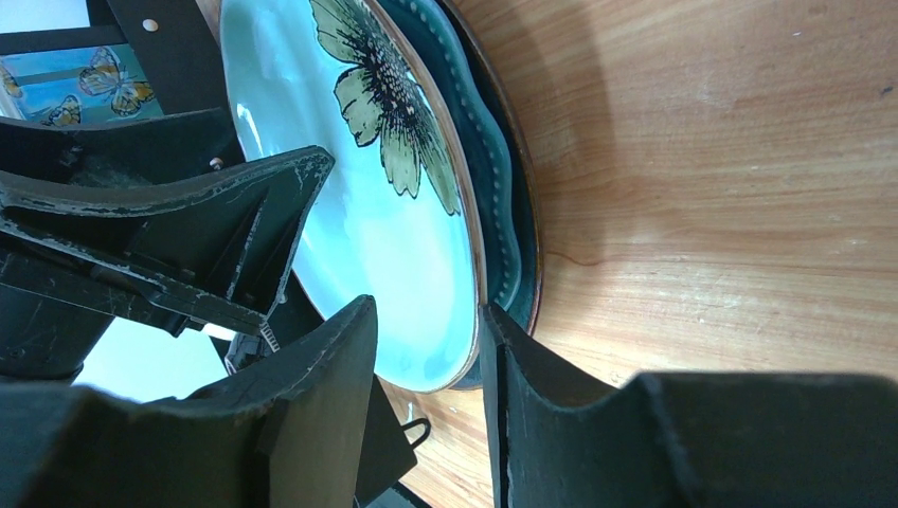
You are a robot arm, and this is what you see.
the pale green flower plate located at column 331, row 89 L-R distance from jaws:
Left: 0.043 meters
the pale green flower plate located at column 331, row 89 forward offset from fingertips along the gripper's pointing direction:
0.098 meters
